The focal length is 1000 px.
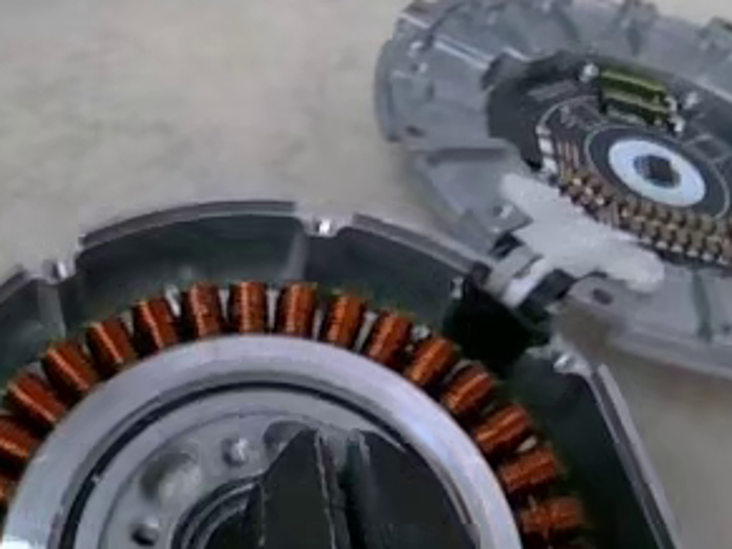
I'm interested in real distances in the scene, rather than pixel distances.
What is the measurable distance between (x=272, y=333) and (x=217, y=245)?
0.043ft

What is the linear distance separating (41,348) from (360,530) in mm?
49

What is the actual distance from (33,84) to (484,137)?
0.078m

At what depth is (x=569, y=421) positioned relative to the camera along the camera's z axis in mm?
126

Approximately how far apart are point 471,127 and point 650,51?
5.1cm

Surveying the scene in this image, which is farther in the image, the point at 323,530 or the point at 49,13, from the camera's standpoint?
the point at 49,13

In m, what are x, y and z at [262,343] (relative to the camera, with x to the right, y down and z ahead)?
(-0.012, 0.008, 0.111)

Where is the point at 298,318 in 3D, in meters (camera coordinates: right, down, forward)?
(-0.008, 0.005, 0.114)

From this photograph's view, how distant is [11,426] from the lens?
103 mm

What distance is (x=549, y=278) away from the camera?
0.418 feet

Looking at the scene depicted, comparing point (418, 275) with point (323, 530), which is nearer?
point (323, 530)

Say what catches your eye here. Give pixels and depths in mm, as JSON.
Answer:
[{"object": "grey notched lid", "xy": [680, 182], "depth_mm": 162}]

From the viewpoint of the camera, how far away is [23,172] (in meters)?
0.158

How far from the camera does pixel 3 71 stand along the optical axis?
168mm

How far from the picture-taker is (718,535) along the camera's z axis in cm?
14.8

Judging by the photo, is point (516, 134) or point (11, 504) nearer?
point (11, 504)

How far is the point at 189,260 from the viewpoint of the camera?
4.59 inches

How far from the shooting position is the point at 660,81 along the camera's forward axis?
0.590 feet
